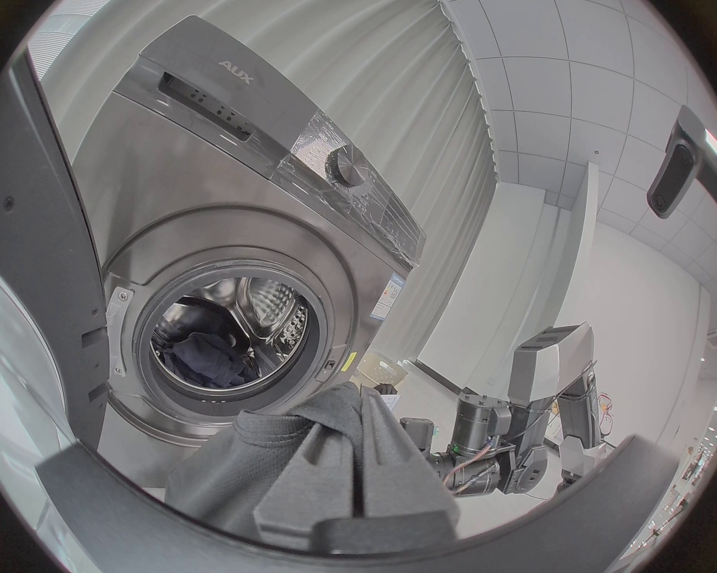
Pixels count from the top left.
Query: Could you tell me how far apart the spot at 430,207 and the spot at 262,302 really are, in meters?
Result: approx 1.385 m
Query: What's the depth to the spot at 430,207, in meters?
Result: Somewhere near 1.451 m.
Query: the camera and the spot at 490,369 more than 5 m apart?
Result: no
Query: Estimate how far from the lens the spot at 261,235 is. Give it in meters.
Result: It's 0.235 m away.
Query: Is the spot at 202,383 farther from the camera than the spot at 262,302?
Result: no
